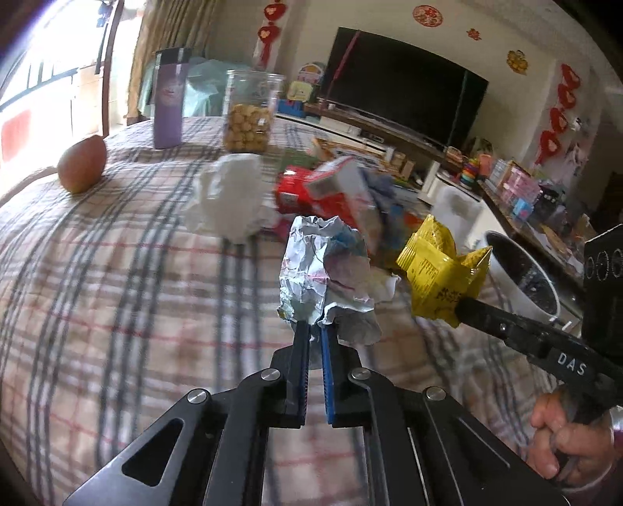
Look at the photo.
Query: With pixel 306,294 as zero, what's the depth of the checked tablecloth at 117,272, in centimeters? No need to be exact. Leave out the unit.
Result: 3
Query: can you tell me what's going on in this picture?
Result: a black gripper is holding a crumpled silvery wrapper over a cloth-covered table with a jar, a purple bottle, a round fruit and other wrappers, while another gripper held by a hand grips a yellow packet and a tv stands in the background.
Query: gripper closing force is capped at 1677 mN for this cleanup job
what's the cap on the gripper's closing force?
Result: it's capped at 1677 mN.
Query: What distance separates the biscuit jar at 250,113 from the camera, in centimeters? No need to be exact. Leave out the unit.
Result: 32
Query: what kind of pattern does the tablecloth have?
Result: it has a plaid pattern with dark and reddish stripes on a pale background.
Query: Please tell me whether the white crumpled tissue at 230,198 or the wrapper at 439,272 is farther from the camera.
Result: white crumpled tissue
